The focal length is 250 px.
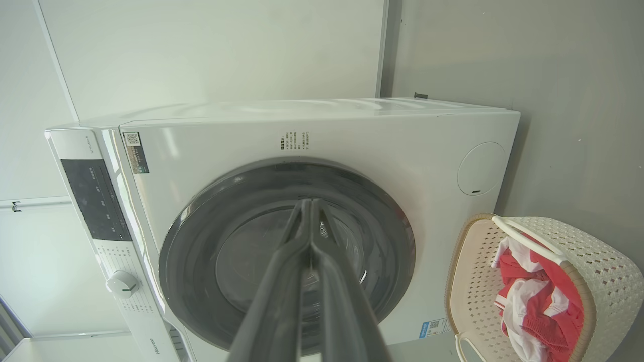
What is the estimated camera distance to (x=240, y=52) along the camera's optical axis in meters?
0.89

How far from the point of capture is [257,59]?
90.7 centimetres

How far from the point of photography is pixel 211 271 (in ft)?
1.60

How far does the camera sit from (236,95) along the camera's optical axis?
942 millimetres

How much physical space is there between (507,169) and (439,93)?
1.107 feet

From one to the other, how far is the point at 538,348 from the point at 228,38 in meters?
1.16

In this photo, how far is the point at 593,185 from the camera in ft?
1.16

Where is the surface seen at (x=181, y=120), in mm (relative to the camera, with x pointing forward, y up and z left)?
(387, 125, 223)

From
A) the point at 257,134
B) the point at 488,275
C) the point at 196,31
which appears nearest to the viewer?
the point at 257,134

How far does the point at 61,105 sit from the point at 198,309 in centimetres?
95.9

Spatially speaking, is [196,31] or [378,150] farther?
[196,31]

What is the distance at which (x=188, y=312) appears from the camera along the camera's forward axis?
488mm

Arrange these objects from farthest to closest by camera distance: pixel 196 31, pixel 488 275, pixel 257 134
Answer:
pixel 196 31
pixel 488 275
pixel 257 134

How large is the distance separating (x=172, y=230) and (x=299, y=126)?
283 mm

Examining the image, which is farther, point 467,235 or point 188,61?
point 188,61

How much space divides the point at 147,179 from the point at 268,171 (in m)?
0.20

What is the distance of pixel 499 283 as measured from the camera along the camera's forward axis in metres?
0.50

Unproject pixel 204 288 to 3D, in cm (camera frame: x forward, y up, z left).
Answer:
(49.3, -18.0, 23.8)

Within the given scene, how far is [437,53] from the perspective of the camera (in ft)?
2.36

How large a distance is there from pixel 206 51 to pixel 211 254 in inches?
30.32

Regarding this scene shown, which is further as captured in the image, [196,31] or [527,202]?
[196,31]

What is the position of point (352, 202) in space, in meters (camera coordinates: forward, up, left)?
(0.452, -0.005, -0.055)

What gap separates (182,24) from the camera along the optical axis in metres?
0.82
